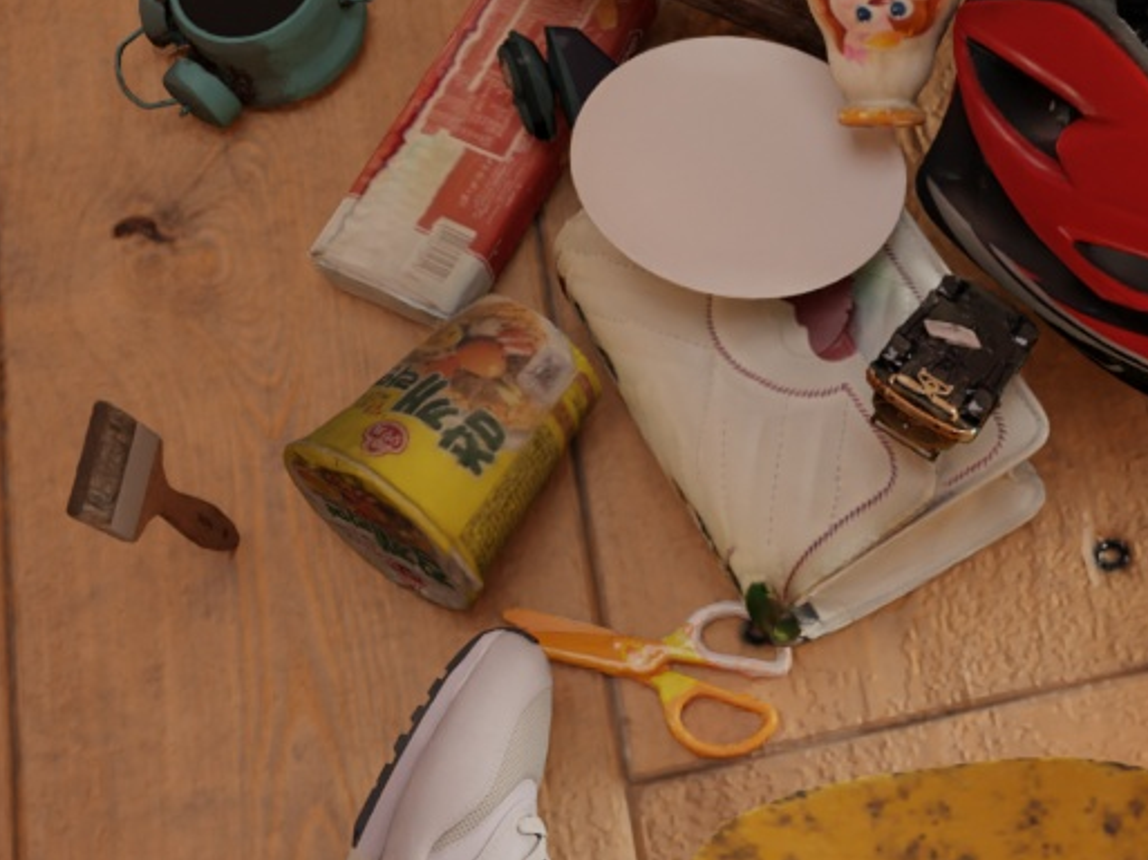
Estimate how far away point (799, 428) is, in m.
0.80
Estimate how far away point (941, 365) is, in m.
0.74
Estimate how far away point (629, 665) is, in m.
0.84
